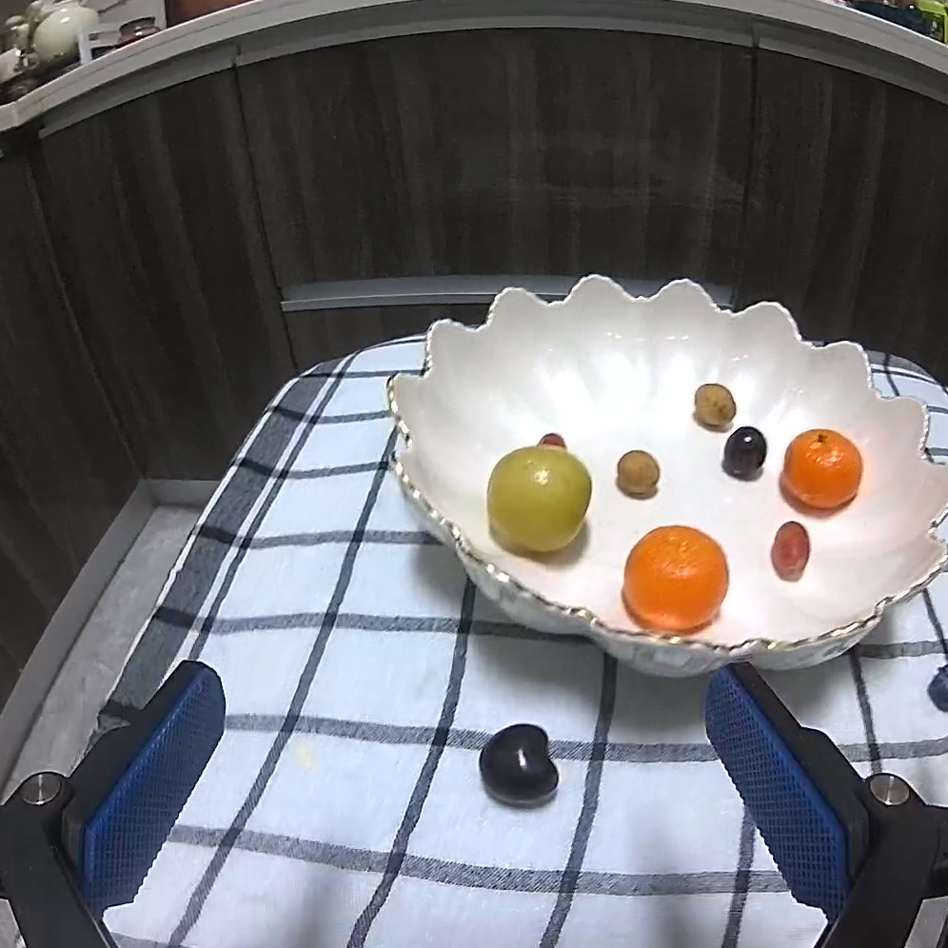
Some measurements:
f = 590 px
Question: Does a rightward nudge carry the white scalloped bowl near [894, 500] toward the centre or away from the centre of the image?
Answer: away from the centre

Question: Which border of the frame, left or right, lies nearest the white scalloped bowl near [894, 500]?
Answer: right

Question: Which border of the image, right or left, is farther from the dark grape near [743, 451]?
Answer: left

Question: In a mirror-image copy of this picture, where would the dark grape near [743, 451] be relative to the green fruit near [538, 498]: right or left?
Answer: left

